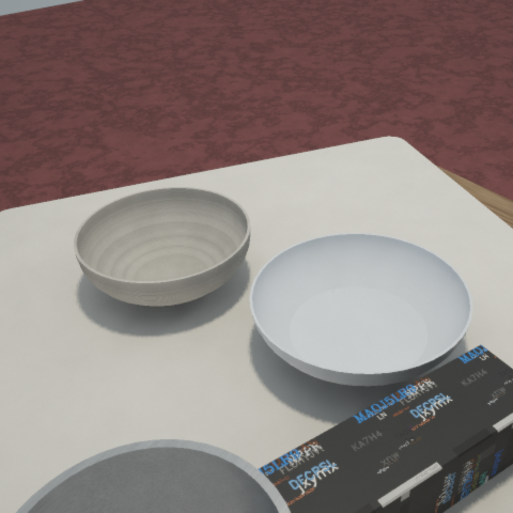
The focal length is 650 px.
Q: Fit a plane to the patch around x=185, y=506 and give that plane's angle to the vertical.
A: 5 degrees
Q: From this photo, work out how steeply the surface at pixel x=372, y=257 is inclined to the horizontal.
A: 53 degrees
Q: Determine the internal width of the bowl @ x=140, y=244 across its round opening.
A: 119 mm
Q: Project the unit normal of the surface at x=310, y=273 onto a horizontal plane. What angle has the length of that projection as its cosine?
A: 45 degrees
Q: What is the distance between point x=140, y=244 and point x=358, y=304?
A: 179 mm
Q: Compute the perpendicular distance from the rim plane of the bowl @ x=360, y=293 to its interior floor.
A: 30 mm
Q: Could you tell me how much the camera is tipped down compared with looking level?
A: 35 degrees
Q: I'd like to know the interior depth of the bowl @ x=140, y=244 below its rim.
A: 41 mm
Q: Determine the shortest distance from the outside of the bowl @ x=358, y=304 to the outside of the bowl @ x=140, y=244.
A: 20 mm
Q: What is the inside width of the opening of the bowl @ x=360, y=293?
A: 134 mm
